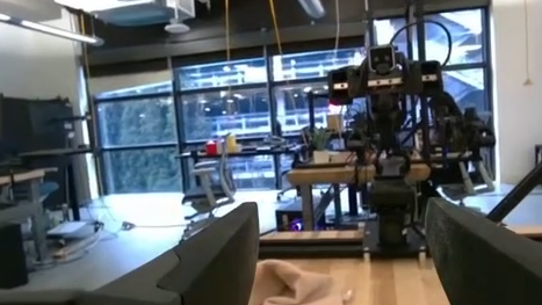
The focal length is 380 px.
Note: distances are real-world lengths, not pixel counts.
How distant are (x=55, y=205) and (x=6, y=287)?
138.3cm

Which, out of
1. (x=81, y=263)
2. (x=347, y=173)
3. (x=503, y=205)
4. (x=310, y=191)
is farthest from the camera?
(x=81, y=263)

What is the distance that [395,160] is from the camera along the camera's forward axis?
0.716m

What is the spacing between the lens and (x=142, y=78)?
5.509m

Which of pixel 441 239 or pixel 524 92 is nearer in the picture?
pixel 441 239

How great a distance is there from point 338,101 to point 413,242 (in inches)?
13.14

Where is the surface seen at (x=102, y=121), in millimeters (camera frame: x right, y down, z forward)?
(-2435, -459, 5710)

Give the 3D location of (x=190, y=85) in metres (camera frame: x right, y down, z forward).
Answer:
(-1.097, -0.938, 5.348)

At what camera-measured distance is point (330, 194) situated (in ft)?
10.367

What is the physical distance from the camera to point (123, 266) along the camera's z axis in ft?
11.627

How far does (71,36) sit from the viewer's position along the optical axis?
507.3cm

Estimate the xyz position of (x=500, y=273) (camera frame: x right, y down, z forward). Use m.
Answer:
(0.044, 0.023, 0.067)

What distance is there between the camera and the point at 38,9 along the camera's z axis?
459.6 centimetres

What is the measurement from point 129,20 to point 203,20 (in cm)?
95.2

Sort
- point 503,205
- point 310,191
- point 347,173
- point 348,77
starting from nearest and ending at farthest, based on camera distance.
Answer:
point 348,77 → point 503,205 → point 347,173 → point 310,191

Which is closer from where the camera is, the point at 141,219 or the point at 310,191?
the point at 310,191

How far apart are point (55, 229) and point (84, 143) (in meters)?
1.160

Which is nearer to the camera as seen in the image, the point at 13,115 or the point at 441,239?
the point at 441,239

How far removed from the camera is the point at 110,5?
4543 millimetres

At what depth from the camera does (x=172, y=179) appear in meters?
5.491

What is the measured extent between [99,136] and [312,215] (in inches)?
173.80

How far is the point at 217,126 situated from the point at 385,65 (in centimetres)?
474.3

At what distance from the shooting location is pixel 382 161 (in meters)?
0.725
